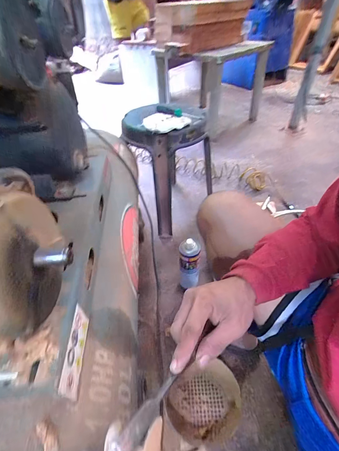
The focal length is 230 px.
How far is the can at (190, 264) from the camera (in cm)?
74.2
